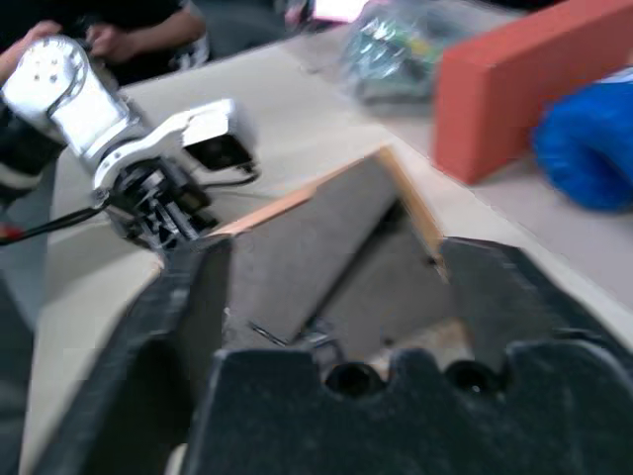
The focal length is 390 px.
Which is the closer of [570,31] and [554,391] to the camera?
[554,391]

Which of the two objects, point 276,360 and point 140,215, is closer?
point 276,360

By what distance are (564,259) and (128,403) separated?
1.013 ft

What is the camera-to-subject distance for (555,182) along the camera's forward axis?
299 millimetres

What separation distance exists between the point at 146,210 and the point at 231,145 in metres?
0.071

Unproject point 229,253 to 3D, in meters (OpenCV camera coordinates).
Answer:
(-0.023, 0.005, 0.110)

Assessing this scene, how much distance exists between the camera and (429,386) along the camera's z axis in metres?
0.058

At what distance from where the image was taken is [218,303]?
0.303ft

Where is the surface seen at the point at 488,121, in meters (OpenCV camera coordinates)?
(0.140, -0.092, 0.307)

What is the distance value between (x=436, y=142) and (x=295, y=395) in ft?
1.079

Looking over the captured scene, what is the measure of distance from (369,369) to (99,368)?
0.161 feet

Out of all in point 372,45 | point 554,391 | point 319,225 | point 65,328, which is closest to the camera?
point 554,391

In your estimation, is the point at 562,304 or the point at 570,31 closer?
the point at 562,304

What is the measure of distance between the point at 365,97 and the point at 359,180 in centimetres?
21.8

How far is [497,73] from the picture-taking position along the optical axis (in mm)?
286

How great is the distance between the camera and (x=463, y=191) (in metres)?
0.346

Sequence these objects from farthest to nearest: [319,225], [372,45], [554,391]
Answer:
[372,45] > [319,225] > [554,391]

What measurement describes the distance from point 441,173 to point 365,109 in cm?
15.4

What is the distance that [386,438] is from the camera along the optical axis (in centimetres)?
5.2

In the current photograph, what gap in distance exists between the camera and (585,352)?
0.061 meters

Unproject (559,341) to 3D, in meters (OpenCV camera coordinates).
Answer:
(0.041, 0.017, 0.063)

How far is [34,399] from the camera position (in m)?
0.262

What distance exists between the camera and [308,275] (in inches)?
8.50
